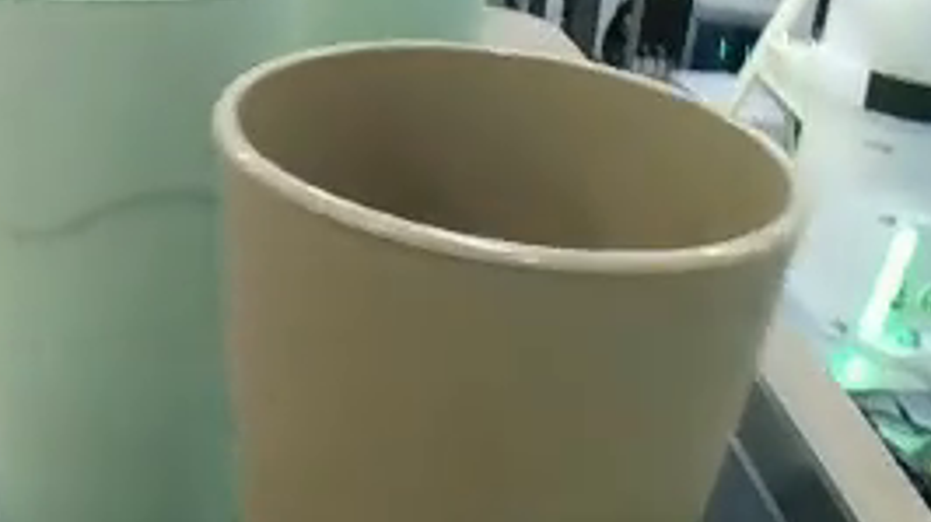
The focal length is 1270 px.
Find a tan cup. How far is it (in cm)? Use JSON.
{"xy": [498, 492], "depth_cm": 16.7}
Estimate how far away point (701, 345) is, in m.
0.159
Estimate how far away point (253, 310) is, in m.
0.174
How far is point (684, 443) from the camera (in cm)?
17.0
